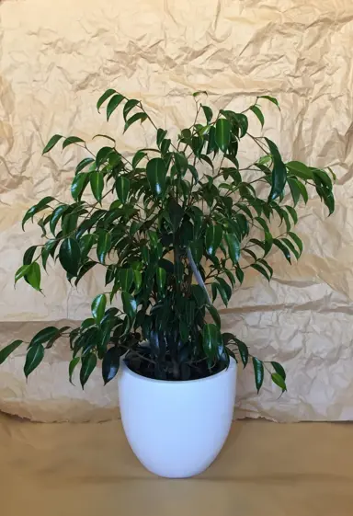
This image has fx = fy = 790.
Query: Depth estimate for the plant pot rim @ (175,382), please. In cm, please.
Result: ~110.2 centimetres
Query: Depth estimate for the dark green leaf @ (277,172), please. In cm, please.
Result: ~94.6 centimetres
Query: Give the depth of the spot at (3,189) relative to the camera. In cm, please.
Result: ~127.9 centimetres
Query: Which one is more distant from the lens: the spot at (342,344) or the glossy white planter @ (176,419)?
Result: The spot at (342,344)
